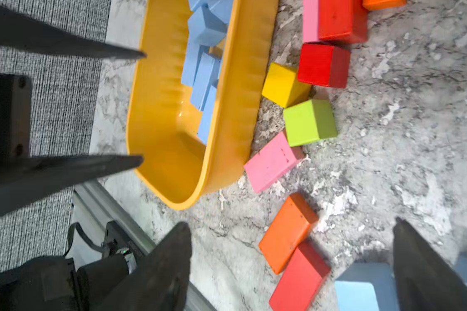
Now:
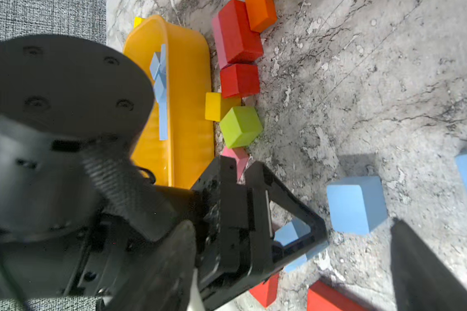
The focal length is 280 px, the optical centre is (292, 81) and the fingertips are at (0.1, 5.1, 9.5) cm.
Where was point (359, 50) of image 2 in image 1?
out of view
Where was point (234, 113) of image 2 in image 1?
[312, 107]
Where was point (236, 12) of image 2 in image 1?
out of view
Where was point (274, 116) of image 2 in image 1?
[360, 128]
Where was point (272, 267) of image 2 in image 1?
out of view
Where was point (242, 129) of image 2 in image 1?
[319, 132]
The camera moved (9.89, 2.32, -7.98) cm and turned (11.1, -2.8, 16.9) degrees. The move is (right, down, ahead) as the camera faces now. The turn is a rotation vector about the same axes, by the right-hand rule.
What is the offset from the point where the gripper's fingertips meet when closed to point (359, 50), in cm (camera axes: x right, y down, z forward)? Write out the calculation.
Same point in image 1: out of view, so can't triangulate
Depth ≈ 22.9 cm
Right of the camera = (x − centre x) × depth / focal length = (359 − 292) × 22.9 / 280 = 5.5 cm
Down from the camera = (y − centre y) × depth / focal length = (50 − 81) × 22.9 / 280 = -2.5 cm
Offset = (right, down, depth) − fingertips = (5.5, -2.5, 22.9) − (0.1, 5.1, 9.5) = (5.4, -7.6, 13.4) cm
Would closing now pinch that exact spot? no
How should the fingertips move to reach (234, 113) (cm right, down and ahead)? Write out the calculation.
Same point in image 1: (312, 107)
Lens distortion: small
Without the rotation = (312, 107) rotated by (-11.1, 2.8, -16.9) degrees = (342, 153)
Shift in x = 342 − 234 = 108 px
Pixels from centre = 342 − 292 = 50 px
Depth = (focal length × move right − pixels from centre × move ahead) / shift = (280 × 9.89 − 50 × (-7.98)) / 108 = (2769.2 − (-399)) / 108 = 3168.2 / 108 = 29.3 cm
Right of the camera ≈ -6.1 cm
Down from the camera ≈ 3.2 cm
Offset = (right, down, depth) − fingertips = (-6.1, 3.2, 29.3) − (0.1, 5.1, 9.5) = (-6.2, -1.9, 19.8) cm
Would closing now pinch that exact spot? no
